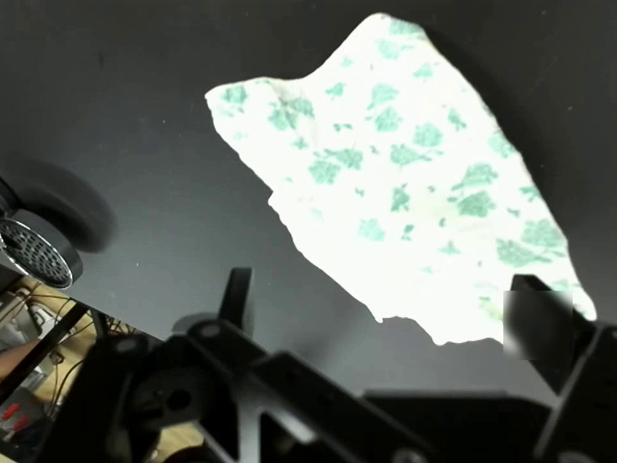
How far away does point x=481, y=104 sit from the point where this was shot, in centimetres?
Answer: 22.0cm
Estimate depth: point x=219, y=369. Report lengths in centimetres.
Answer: 10.1cm
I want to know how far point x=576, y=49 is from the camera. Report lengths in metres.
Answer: 0.203m
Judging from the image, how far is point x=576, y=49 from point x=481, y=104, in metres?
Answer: 0.042m
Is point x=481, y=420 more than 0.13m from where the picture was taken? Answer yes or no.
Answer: no
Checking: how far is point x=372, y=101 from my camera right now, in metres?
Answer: 0.239m
